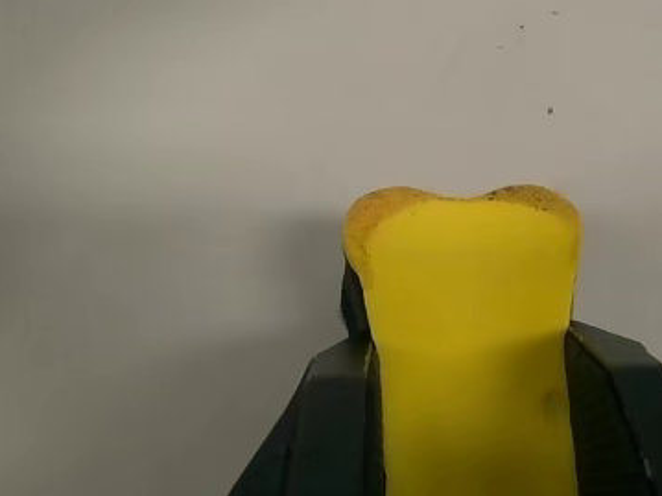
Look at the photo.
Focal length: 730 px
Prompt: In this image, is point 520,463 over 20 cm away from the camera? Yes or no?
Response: No

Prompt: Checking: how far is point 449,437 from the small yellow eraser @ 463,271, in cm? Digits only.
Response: 2.3

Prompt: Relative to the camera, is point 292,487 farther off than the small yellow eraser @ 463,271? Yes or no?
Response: No

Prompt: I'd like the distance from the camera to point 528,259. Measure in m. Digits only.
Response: 0.099

